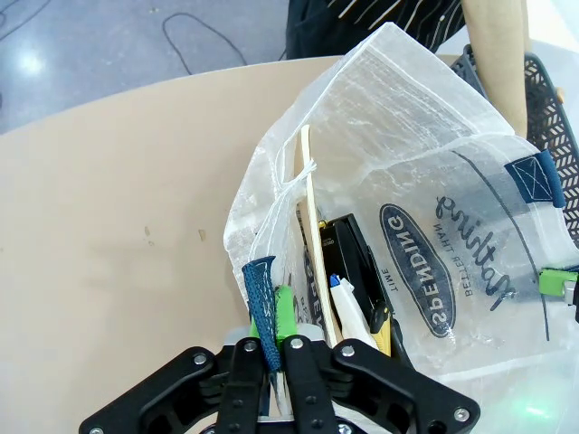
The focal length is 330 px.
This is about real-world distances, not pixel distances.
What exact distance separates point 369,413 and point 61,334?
336 millimetres

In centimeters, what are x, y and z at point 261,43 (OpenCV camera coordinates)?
(-16.1, -89.7, 136.1)

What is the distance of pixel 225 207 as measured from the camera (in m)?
0.34

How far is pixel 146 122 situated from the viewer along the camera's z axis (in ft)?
1.09

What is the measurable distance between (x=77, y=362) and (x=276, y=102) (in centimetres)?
37.7

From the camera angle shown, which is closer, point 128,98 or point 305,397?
point 305,397

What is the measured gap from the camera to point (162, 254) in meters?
0.32

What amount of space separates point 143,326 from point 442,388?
0.999 feet

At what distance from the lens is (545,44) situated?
628mm

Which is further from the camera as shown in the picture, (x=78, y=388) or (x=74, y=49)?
(x=74, y=49)

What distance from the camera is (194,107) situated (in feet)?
1.14

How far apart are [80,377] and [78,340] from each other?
42mm

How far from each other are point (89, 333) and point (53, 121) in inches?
9.89

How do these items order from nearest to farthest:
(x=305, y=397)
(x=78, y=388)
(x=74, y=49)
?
(x=305, y=397)
(x=78, y=388)
(x=74, y=49)

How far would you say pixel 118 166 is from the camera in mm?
319

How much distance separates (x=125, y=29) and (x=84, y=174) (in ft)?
4.66

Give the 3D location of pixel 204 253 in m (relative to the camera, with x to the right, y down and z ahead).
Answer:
(-0.096, 0.021, 0.332)

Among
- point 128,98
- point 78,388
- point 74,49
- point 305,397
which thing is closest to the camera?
point 305,397

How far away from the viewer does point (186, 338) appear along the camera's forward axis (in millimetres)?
315

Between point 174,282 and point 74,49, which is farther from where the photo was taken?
point 74,49

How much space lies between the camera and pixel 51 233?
29.0 centimetres

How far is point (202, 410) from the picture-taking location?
10.1 centimetres

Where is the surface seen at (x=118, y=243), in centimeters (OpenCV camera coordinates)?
(-18.8, 1.0, 31.0)
